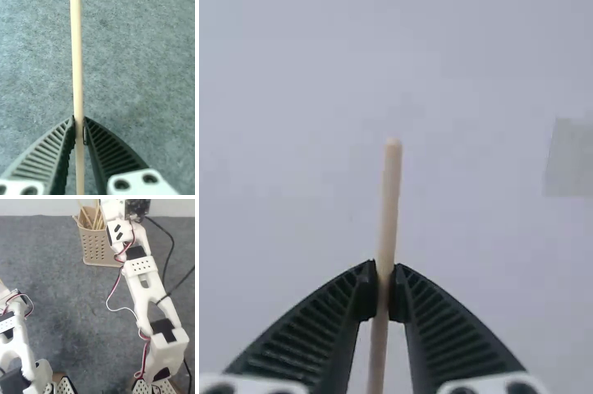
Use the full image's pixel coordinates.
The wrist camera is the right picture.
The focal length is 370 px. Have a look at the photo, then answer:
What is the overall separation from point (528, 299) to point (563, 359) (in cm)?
6.1

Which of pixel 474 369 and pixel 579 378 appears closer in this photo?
pixel 474 369

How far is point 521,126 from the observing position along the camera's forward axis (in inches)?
10.60

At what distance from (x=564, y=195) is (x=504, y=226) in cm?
5.1

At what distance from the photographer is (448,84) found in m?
0.263

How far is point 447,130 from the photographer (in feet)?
0.892

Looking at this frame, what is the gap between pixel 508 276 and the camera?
29.4 cm

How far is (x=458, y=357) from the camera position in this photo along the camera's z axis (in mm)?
83

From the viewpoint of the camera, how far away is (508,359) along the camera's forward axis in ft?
0.266

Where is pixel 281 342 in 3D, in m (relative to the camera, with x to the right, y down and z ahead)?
(-0.026, 0.034, 0.086)

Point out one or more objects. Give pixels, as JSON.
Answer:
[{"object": "wooden chopstick", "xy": [389, 198]}]

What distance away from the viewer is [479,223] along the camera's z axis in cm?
28.5

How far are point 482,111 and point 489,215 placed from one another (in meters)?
0.079

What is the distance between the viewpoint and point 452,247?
0.288 metres

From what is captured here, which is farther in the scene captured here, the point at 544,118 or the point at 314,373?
the point at 544,118

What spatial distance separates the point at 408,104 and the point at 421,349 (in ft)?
0.679

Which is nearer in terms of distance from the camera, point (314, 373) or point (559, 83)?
point (314, 373)

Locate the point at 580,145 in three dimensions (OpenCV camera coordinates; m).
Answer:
(0.137, -0.038, 0.273)
